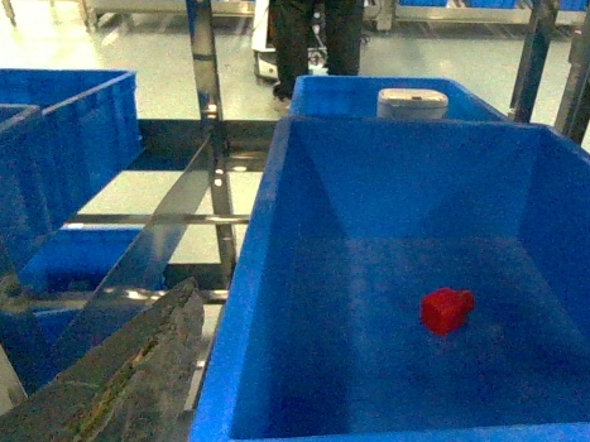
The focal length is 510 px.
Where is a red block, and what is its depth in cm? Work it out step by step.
Location: (447, 308)
Edge pixels: (424, 321), (472, 297)
Size in pixels = sqrt((472 - 424)**2 + (321 - 297)**2) = 54 px
Real size ~ 5.9 cm
Depth = focal length * real size / size in pixels = 510 * 5.9 / 54 = 55.7 cm
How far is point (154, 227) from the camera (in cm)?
68.7
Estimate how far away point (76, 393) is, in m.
0.068
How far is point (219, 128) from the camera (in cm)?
105.7
